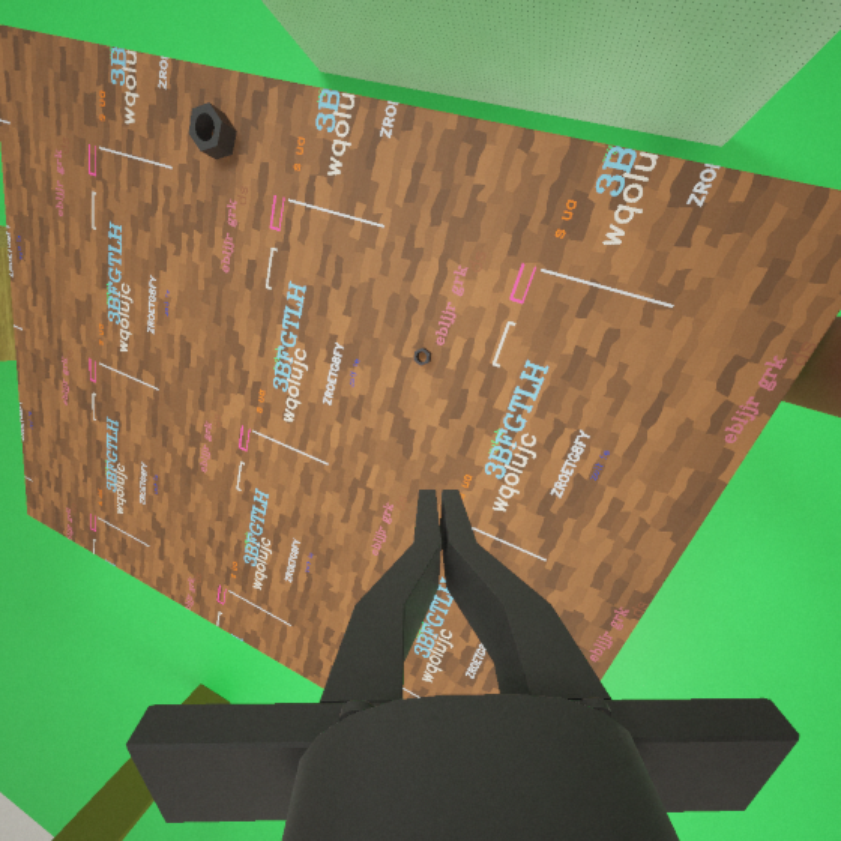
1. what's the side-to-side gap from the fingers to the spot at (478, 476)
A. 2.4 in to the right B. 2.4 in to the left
A
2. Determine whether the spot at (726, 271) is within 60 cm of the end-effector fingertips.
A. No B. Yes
B
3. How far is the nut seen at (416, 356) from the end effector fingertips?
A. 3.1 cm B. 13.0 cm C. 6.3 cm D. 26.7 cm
D
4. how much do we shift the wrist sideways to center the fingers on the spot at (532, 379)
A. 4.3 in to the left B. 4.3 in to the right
B
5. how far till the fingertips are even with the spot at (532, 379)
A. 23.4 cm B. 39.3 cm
A
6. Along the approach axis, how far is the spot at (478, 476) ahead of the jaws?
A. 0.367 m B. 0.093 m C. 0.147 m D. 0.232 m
D
